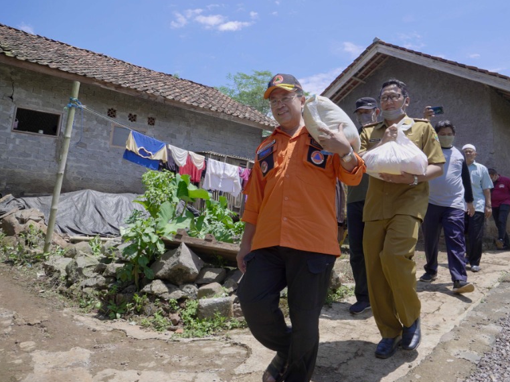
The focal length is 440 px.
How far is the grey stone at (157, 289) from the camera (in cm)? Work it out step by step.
Edges: (141, 291), (176, 287)
True size ≈ 34.8 cm
Size in the image = √((176 − 141)² + (291 − 287)²) = 35 px
Distance from the camera = focal length × true size / size in the image = 440 × 34.8 / 35 = 437.5 cm
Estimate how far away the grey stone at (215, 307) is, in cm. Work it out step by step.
Edges: (197, 308), (232, 306)
True size ≈ 32.7 cm
Size in the image = √((232 − 197)² + (308 − 306)²) = 35 px
Distance from the camera = focal length × true size / size in the image = 440 × 32.7 / 35 = 411.1 cm
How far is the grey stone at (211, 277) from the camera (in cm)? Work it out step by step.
Edges: (197, 276), (226, 274)
True size ≈ 30.7 cm
Size in the image = √((226 − 197)² + (276 − 274)²) = 29 px
Distance from the camera = focal length × true size / size in the image = 440 × 30.7 / 29 = 465.8 cm
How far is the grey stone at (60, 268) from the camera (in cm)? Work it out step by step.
Edges: (45, 274), (73, 260)
True size ≈ 39.5 cm
Size in the image = √((73 − 45)² + (274 − 260)²) = 31 px
Distance from the camera = focal length × true size / size in the image = 440 × 39.5 / 31 = 560.6 cm
